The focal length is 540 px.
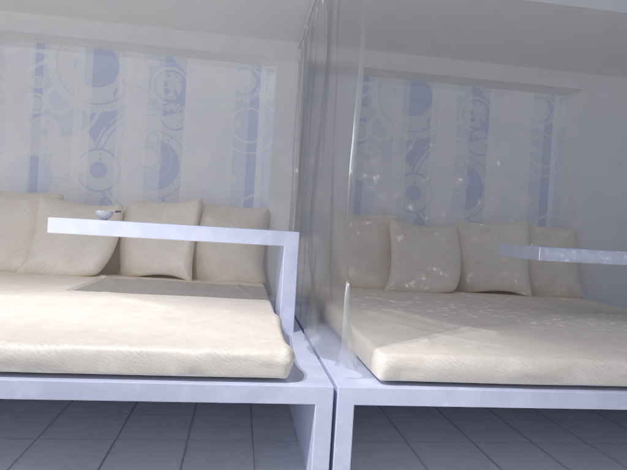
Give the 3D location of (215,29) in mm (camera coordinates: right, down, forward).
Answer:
(-624, -1313, 3470)

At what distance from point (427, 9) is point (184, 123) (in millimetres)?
1754

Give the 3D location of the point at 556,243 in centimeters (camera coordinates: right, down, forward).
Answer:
(170, 6, 378)

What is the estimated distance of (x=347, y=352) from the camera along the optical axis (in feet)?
5.54

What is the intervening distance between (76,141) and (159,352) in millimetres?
2546

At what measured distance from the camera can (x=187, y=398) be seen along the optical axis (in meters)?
1.58

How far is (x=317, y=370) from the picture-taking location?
1.81 meters

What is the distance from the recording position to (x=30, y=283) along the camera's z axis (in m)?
2.80

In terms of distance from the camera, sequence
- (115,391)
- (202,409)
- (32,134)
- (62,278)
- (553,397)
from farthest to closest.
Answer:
(32,134) → (62,278) → (202,409) → (553,397) → (115,391)

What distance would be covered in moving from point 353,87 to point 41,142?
2720mm

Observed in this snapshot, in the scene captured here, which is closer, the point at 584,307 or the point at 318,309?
the point at 318,309

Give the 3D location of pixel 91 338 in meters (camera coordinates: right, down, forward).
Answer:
(-0.67, 0.31, 1.63)

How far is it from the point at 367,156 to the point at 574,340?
2140 mm

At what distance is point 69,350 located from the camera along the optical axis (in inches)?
60.9

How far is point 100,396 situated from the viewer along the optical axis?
155 centimetres

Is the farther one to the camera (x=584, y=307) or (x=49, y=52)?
(x=49, y=52)

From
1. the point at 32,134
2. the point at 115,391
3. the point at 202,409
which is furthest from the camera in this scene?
the point at 32,134

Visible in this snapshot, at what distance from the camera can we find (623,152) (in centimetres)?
395

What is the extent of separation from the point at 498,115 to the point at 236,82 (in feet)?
6.34

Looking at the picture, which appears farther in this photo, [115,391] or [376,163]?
[376,163]

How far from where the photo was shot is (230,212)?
3.52 meters

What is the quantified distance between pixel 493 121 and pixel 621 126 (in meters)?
0.91

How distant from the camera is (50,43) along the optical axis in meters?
3.60
